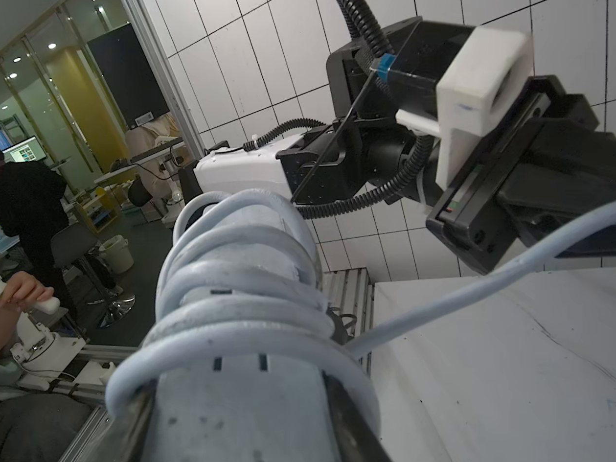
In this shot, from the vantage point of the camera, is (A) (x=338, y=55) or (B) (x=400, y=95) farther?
(A) (x=338, y=55)

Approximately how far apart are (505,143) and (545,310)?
55.5 cm

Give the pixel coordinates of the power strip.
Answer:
(241,422)

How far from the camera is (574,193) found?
0.186 metres

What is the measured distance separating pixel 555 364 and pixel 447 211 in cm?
49.4

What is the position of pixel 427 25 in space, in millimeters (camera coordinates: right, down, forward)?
(58, -97, 175)

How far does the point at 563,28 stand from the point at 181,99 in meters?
0.656

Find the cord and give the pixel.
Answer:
(241, 269)

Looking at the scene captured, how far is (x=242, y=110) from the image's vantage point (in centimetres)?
67.7

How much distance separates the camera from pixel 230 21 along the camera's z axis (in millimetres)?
587

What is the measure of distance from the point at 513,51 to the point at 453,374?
0.545 metres

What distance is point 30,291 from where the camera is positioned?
0.656 meters

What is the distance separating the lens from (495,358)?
602 millimetres

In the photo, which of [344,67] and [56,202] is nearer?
[344,67]

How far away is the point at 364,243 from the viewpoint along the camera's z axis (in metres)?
0.810

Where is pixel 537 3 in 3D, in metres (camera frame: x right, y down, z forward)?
(0.325, -0.310, 0.536)

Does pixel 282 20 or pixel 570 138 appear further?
pixel 282 20

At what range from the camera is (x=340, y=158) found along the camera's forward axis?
0.924 ft

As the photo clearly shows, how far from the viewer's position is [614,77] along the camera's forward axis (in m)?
0.576
